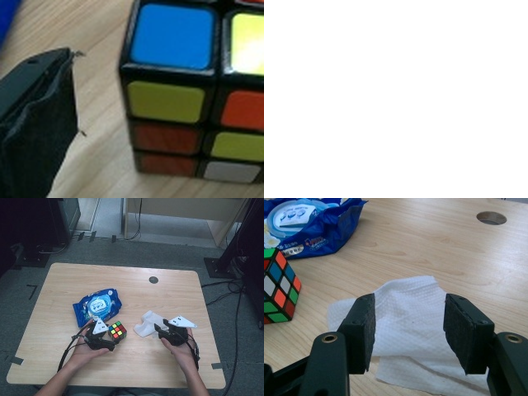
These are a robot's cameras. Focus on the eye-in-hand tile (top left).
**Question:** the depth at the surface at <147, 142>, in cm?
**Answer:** 8.5 cm.

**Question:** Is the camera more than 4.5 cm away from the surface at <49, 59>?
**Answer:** Yes.

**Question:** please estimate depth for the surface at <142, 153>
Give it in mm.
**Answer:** 102 mm.

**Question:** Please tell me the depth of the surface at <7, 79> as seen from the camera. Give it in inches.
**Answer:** 3.3 in.

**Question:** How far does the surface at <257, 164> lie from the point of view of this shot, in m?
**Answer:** 0.093 m.

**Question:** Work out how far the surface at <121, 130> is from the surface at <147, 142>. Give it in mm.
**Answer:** 40 mm.

